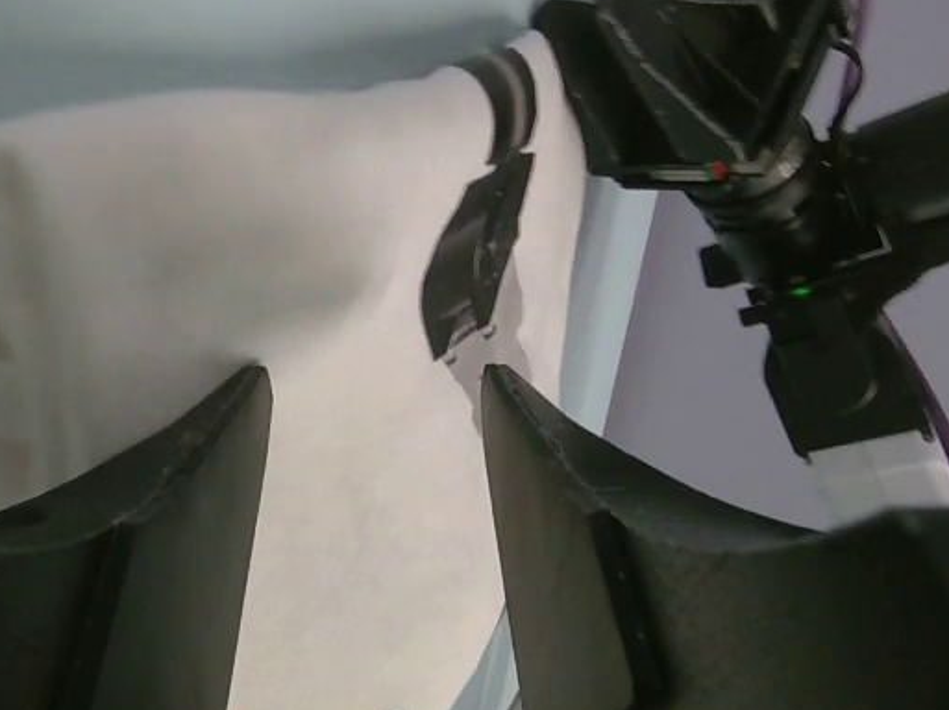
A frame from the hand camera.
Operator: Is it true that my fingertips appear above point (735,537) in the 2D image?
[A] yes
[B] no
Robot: [A]
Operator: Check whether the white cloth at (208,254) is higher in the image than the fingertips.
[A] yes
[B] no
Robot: [A]
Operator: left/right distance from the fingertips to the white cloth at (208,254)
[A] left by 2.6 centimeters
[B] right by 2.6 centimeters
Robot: [A]
